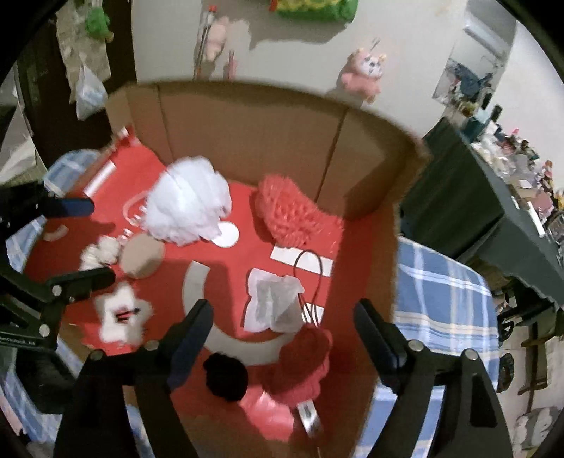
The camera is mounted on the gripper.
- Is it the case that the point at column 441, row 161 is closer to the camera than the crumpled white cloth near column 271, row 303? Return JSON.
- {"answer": false}
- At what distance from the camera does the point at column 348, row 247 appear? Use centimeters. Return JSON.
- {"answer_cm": 23.4}
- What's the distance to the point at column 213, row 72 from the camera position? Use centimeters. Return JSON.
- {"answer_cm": 84.1}
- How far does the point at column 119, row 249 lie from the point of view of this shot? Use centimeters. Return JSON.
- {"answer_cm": 18.4}
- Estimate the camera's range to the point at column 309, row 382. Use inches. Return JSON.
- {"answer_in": 5.5}
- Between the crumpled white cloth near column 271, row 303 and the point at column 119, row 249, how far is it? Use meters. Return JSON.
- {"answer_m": 0.172}
